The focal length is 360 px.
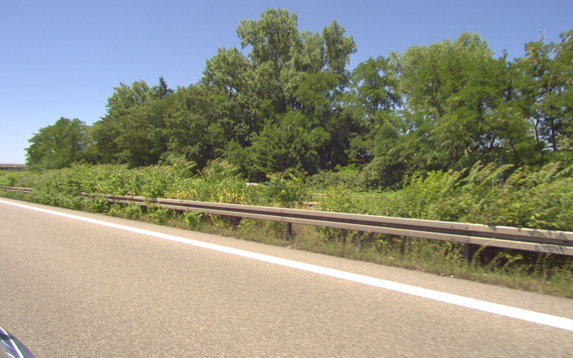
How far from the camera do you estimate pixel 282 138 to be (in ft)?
141

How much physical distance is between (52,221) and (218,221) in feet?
18.6

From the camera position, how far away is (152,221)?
1198 cm

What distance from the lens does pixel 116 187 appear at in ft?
48.9

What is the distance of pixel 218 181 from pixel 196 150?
42007mm

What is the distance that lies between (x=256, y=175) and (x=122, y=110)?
156 ft

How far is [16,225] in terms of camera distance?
38.0 feet

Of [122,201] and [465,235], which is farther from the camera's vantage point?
[122,201]

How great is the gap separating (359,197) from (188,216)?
17.6 ft

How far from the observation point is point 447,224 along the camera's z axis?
554cm

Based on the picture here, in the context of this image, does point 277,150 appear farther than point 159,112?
No

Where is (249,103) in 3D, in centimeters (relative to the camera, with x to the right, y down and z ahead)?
(-518, -1048, 5129)

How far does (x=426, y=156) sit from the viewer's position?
1145 inches

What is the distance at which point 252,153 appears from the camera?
152ft

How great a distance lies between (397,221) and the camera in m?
6.06

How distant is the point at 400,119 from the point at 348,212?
93.1 ft

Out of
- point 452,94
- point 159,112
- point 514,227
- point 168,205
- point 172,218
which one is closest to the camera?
point 514,227

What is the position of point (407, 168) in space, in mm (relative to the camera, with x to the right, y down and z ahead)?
(12066, -960, 35178)

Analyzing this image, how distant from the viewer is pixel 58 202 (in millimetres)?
18500

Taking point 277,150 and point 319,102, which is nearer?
point 277,150

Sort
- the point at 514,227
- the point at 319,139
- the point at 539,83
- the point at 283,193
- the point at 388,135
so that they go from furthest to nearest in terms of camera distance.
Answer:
the point at 319,139
the point at 388,135
the point at 539,83
the point at 283,193
the point at 514,227

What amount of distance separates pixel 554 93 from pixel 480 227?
26578 millimetres

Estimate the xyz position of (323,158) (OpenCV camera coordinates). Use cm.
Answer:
(491, -272, 4765)
